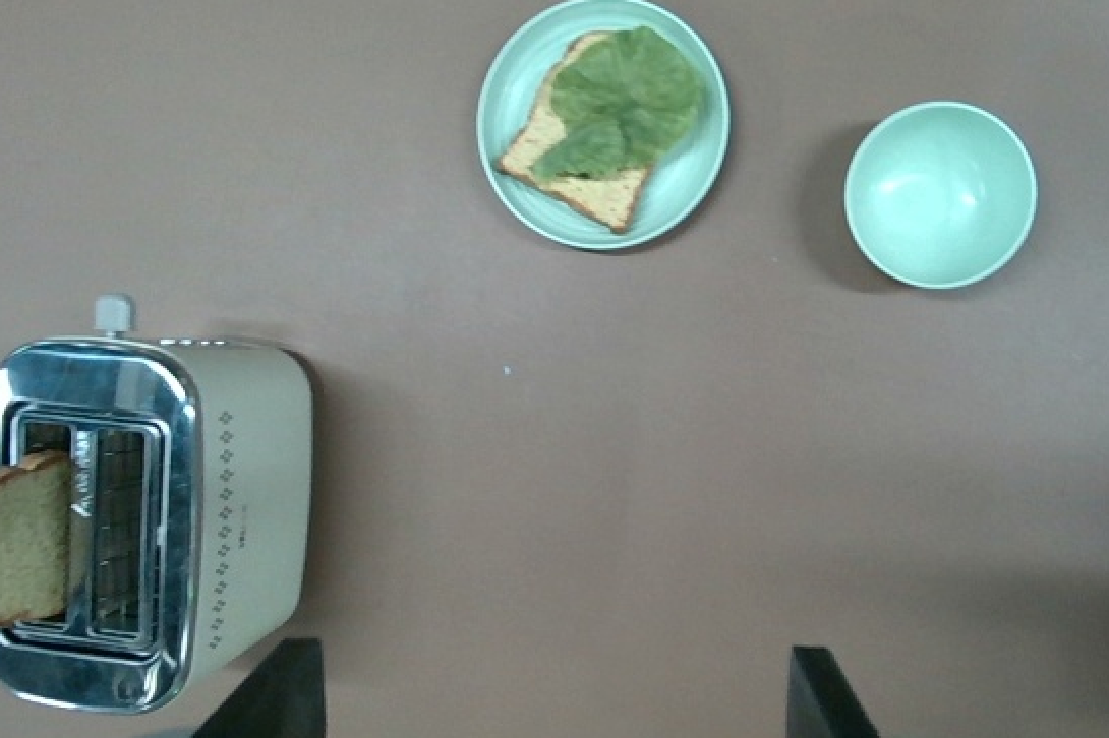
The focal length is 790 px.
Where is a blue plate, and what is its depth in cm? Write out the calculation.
Position in the image: (684, 177)
Endpoints: (477, 123), (729, 123)
Span in pixels = 729 - 477 = 252 px
Actual span ≈ 20.2 cm
Distance from the camera = focal length * actual span / span in pixels = 790 * 20.2 / 252 = 63.3 cm
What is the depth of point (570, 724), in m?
0.67
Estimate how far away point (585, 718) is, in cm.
66.9
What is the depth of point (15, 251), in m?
0.70
